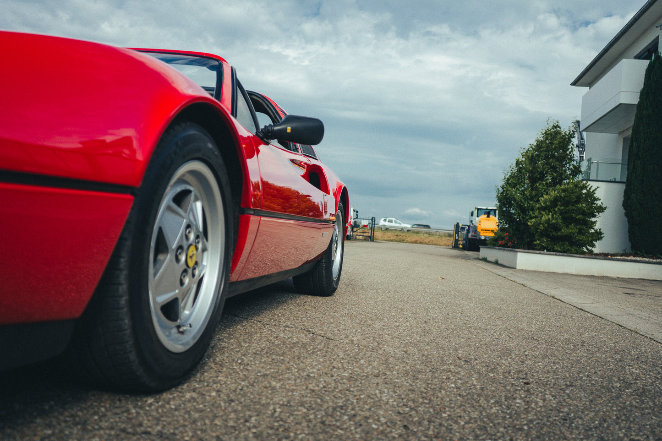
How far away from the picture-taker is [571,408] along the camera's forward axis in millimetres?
1753

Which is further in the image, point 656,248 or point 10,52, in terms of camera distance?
point 656,248

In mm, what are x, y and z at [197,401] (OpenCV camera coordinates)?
(-425, 574, 1467)

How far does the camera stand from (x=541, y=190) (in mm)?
12953

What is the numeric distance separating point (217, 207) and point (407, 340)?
1.44m

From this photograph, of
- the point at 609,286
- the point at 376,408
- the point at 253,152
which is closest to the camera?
the point at 376,408

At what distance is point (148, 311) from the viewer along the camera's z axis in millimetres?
1308

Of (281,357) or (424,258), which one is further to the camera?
(424,258)

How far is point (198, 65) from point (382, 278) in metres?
4.05

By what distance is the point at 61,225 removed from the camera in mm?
1062

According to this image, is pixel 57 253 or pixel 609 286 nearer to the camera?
pixel 57 253

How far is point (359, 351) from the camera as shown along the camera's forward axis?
229cm

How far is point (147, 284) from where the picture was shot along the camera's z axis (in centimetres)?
130

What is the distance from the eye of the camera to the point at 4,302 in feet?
3.32

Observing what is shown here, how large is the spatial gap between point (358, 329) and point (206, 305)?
1280 millimetres

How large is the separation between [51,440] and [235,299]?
7.73ft

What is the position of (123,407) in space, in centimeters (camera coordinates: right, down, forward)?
(-60, 54, 133)

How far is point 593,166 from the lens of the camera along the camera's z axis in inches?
583

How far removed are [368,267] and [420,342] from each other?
4932mm

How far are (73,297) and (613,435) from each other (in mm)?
1684

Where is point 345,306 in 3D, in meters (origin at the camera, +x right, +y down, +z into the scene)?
(0.11, 0.67, 3.62)

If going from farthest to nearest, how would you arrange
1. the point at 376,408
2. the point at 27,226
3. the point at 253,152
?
the point at 253,152 → the point at 376,408 → the point at 27,226

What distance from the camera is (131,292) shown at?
125 centimetres
